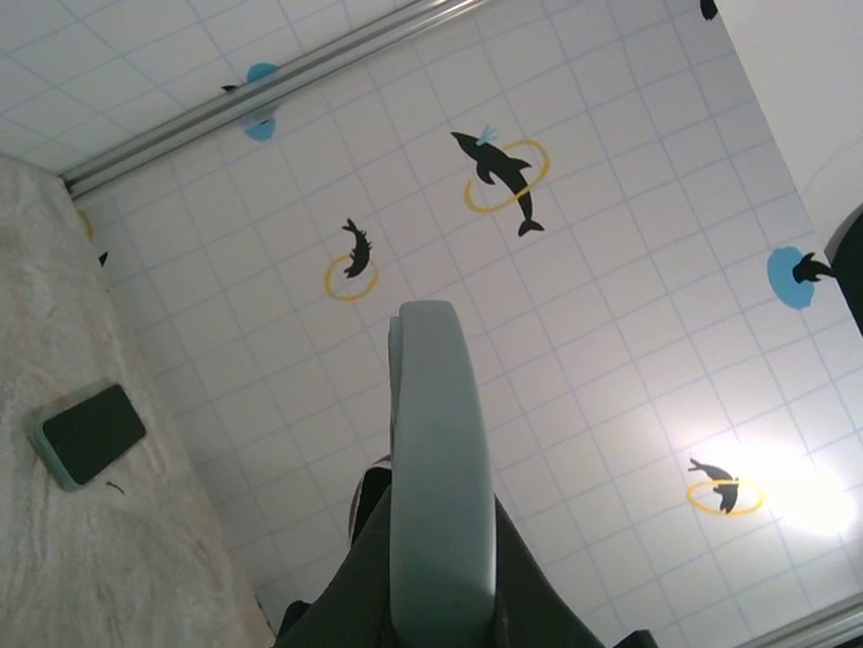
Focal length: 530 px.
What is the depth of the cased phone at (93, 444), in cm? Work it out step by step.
Physical size ≈ 7.0 cm
Endpoints: (72, 406), (107, 467)
Size in pixels = √((107 - 72)² + (467 - 406)²) = 70 px
Depth = focal length × physical size / size in pixels = 530 × 7.0 / 70 = 53.0 cm
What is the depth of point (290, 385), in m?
0.78
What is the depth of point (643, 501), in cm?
77.9
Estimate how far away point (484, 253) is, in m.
0.77
